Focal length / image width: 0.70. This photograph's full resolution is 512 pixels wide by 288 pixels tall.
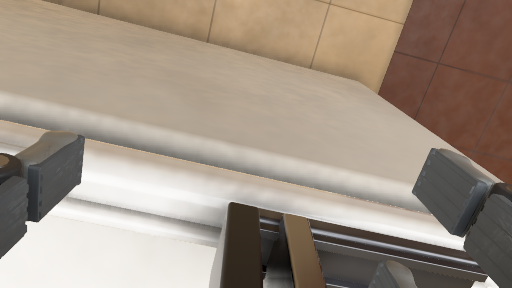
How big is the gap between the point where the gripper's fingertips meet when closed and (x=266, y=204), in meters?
0.139

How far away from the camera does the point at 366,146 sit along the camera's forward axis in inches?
18.48

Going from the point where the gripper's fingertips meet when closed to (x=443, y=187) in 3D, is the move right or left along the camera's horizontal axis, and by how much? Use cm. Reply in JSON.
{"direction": "right", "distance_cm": 6.9}

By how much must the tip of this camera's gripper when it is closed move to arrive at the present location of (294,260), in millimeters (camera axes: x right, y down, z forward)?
(27, 48, 66)

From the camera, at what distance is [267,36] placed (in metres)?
1.068

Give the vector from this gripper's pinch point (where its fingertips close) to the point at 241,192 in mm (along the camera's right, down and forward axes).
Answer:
(-7, 18, 135)

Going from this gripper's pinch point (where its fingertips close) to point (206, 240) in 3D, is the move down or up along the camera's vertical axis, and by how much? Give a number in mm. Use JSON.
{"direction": "down", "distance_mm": 53}

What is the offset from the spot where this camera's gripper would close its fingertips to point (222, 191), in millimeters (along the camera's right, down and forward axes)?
(-22, 16, 133)

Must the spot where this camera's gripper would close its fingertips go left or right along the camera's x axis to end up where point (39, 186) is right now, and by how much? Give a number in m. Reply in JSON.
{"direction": "left", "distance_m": 0.062}

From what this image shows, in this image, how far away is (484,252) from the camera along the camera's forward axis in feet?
0.339

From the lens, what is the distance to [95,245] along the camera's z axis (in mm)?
340

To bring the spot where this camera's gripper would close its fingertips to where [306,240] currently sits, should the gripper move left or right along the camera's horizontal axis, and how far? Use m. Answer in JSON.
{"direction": "right", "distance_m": 0.037}

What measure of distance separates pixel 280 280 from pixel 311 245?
0.029 meters

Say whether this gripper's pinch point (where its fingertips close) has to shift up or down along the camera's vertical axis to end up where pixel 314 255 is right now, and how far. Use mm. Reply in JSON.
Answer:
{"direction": "down", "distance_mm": 48}

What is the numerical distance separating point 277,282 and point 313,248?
32 millimetres

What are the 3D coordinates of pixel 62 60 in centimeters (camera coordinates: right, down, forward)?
(-26.1, -11.3, 48.7)

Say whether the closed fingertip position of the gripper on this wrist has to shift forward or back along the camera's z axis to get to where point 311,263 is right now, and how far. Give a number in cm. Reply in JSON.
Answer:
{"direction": "forward", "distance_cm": 6.8}

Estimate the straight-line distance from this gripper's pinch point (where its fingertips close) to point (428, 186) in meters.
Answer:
0.069

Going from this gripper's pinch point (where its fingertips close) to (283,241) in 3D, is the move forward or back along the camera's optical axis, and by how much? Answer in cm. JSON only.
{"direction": "forward", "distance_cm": 9.4}

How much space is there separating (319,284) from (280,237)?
5.7 centimetres
